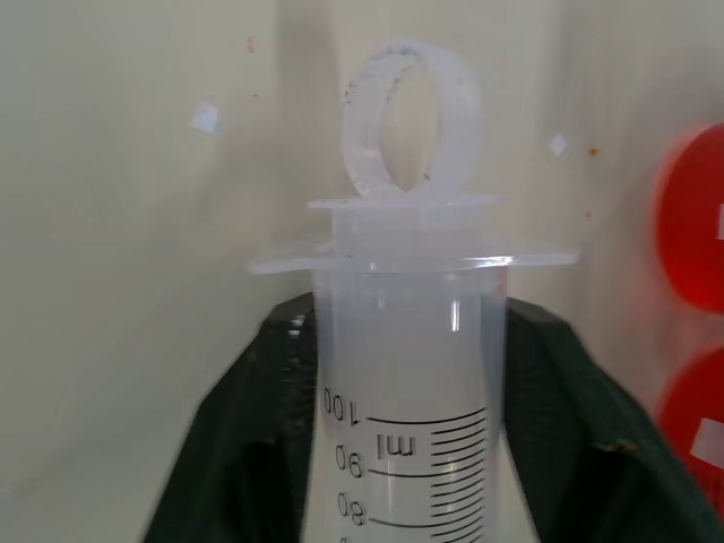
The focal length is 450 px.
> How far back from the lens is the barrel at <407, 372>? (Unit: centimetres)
Around 8.4 cm.
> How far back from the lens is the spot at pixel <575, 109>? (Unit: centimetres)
Around 12.9 cm.
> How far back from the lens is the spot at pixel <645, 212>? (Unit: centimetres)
Around 14.1 cm.
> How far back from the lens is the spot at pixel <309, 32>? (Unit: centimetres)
Around 9.9 cm.
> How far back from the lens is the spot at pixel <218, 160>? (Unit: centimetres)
Around 9.5 cm.
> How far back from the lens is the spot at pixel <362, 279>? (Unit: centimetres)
Around 8.3 cm.
